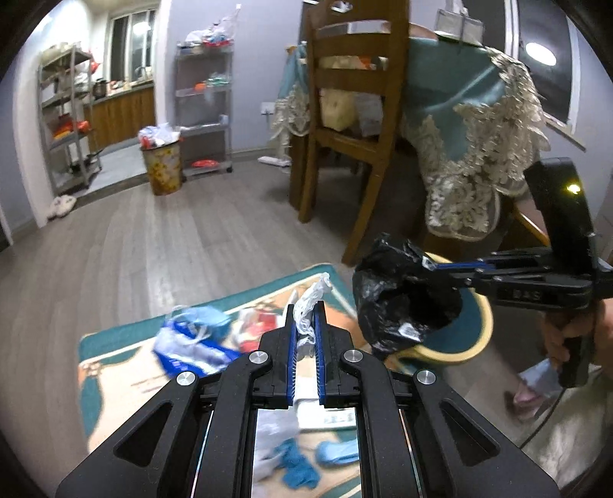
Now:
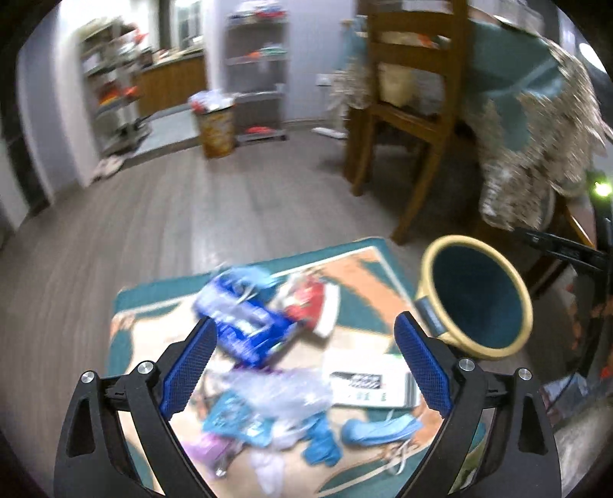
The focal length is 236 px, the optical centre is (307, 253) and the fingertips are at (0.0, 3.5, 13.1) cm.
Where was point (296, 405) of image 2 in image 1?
[263, 435]
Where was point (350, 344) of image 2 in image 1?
[311, 372]
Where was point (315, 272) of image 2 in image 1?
[265, 305]
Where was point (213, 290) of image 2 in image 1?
[169, 332]
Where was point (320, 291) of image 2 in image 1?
[272, 324]
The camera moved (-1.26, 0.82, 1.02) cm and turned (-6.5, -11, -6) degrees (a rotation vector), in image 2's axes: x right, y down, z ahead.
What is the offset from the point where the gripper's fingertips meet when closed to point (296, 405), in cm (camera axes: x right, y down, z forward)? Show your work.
Same point in image 1: (263, 435)
Lens distortion: too large to triangulate
Depth ≈ 18.3 cm
Right of the camera ≈ -1.0 cm
Down from the camera ≈ 13.9 cm
Offset = (right, down, depth) - fingertips = (-1.0, 13.9, 18.3) - (0.0, 3.5, 13.1) = (-1.0, 10.4, 5.2) cm
Is that point where the fingertips would close? no
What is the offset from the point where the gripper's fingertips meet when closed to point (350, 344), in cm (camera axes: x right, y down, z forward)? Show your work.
Same point in image 1: (311, 372)
Lens distortion: small
Corrected for the turn = (311, 372) rotated by (6.5, 11, 6) degrees = (345, 344)
Parallax in x = 345 - 350 = -5 px, too small to triangulate
Depth ≈ 30.1 cm
Right of the camera ≈ 5.9 cm
Down from the camera ≈ 12.5 cm
Offset = (right, down, depth) - fingertips = (5.9, 12.5, 30.1) - (0.0, 3.5, 13.1) = (5.9, 9.0, 17.0) cm
Is that point where the fingertips would close? no
